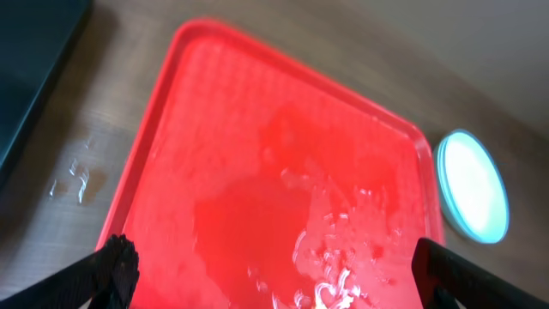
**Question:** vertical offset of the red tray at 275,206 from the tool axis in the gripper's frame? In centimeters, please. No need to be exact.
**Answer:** Down: 10 centimeters

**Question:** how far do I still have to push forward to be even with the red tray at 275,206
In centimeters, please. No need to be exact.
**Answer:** Around 16 centimeters

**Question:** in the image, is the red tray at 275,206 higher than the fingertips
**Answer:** Yes

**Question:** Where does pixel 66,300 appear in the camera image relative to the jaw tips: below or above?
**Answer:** Below

